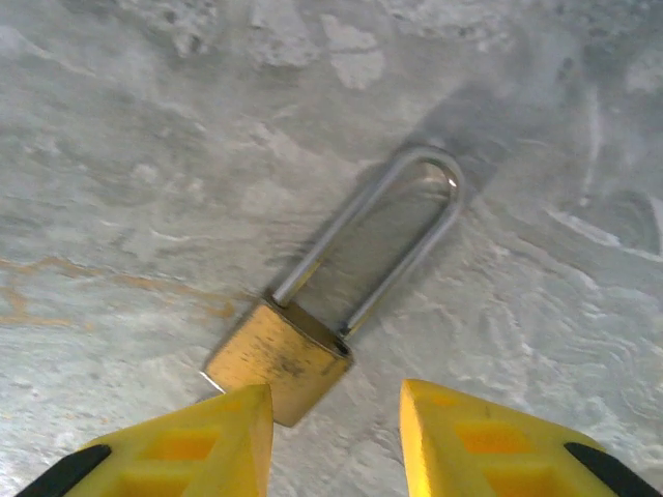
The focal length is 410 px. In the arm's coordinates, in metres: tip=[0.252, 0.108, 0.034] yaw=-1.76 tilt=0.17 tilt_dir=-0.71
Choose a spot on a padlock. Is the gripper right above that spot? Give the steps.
Padlock: pixel (280, 357)
Spot straight below the gripper: (333, 371)
Offset right in the image ≈ -0.014 m
Offset up in the image ≈ 0.004 m
Image right, in the arm's axes = (cos(yaw), sin(yaw)) = (cos(-1.76), sin(-1.76)) = (-0.188, -0.982)
Image up, in the arm's axes = (-sin(yaw), cos(yaw)) = (0.982, -0.188)
Move = offset right · image right + offset up · image up = -0.014 · (-0.188, -0.982) + 0.004 · (0.982, -0.188) = (0.007, 0.013) m
Target = tip + move = (0.252, 0.108) + (0.007, 0.013) = (0.259, 0.121) m
Distance to move = √(0.007² + 0.013²) = 0.015 m
Lined up (within 0.02 m)? 0.015 < 0.02, so yes
